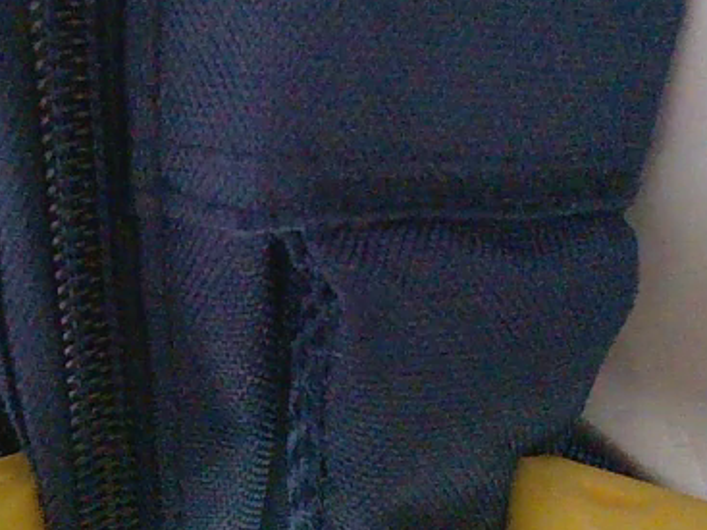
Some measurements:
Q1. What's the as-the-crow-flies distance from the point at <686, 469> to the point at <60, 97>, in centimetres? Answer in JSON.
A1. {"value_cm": 8.7}

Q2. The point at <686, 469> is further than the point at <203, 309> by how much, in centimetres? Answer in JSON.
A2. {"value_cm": 2.7}

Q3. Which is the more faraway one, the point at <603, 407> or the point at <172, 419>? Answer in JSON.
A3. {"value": "point at <603, 407>"}

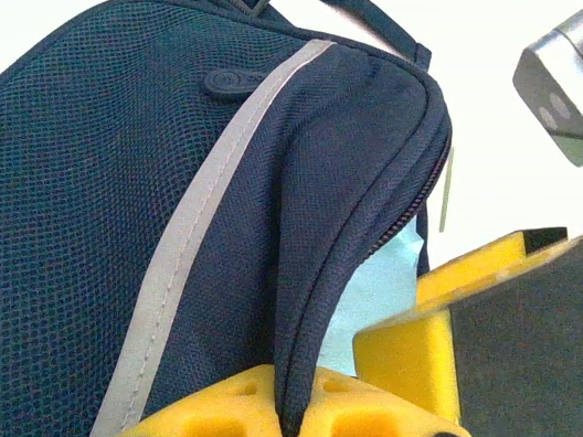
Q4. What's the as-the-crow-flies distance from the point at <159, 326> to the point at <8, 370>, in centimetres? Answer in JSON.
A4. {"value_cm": 4.3}

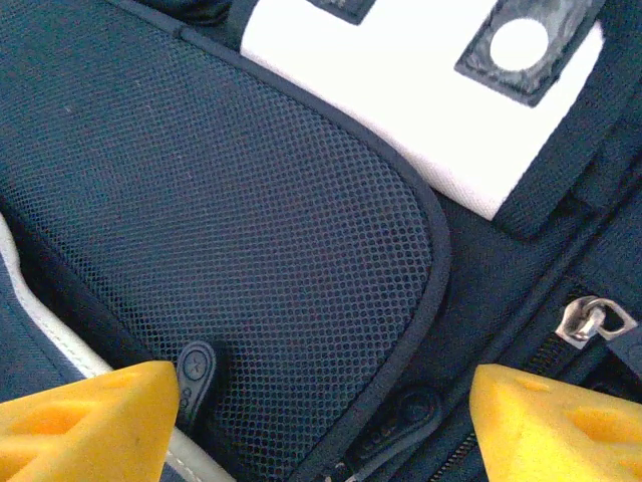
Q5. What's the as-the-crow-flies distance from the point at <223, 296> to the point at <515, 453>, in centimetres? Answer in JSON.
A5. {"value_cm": 9.4}

